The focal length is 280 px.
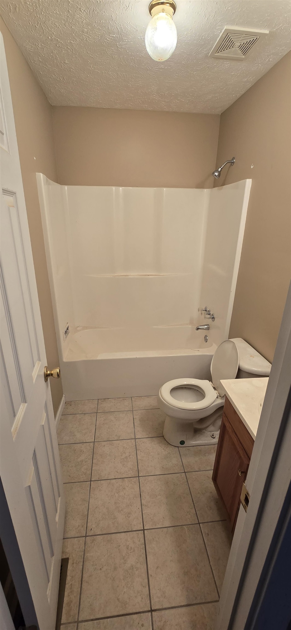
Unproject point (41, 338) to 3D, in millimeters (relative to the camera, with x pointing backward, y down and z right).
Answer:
(-1085, 93, -407)

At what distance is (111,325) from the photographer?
2977 mm

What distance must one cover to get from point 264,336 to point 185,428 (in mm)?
849

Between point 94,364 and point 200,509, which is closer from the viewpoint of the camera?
point 200,509

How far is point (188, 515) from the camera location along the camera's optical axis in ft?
5.03

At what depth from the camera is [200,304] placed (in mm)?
2967

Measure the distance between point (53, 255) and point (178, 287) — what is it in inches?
52.7

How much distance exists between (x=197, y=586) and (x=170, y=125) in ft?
10.3

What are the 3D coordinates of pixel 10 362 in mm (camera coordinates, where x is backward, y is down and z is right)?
(-725, 125, -354)

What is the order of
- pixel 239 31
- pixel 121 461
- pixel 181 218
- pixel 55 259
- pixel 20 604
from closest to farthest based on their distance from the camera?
pixel 20 604, pixel 239 31, pixel 121 461, pixel 55 259, pixel 181 218

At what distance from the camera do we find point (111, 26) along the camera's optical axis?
134 cm

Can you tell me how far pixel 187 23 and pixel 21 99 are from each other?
0.96 meters

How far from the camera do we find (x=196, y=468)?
181cm

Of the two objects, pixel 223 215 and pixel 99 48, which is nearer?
pixel 99 48

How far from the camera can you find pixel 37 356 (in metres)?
1.02

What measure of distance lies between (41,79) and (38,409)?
213 centimetres

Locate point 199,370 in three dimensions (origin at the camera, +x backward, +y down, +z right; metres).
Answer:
(-2.47, 0.50, 0.49)

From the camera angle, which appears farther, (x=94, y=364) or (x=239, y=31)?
(x=94, y=364)

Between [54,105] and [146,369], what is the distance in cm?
233

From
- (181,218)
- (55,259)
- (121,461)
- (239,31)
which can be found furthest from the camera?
(181,218)

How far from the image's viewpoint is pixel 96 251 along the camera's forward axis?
276 centimetres

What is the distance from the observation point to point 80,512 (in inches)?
60.5

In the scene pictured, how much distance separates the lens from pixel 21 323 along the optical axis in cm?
84
